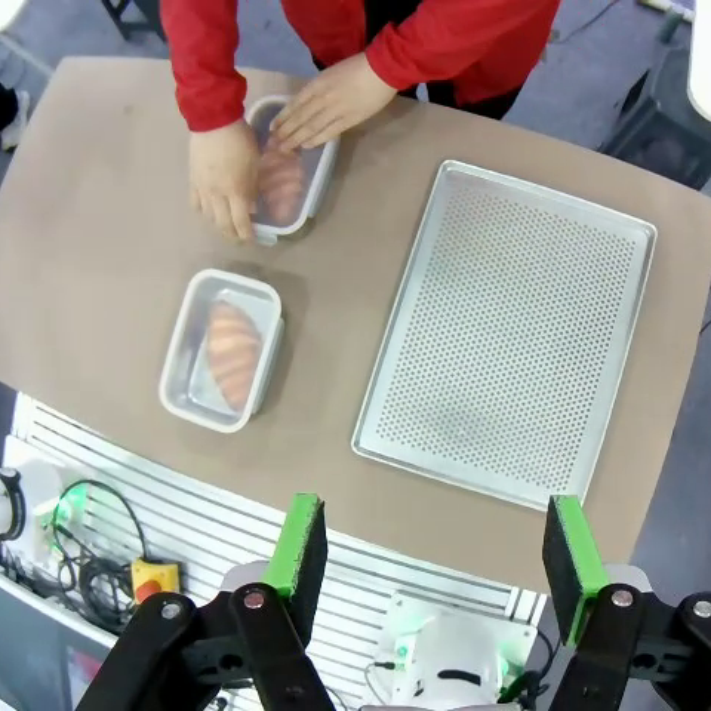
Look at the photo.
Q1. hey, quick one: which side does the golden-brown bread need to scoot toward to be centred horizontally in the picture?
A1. Right

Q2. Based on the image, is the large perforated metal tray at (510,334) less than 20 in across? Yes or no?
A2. Yes

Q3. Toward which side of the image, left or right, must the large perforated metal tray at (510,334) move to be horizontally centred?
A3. Left

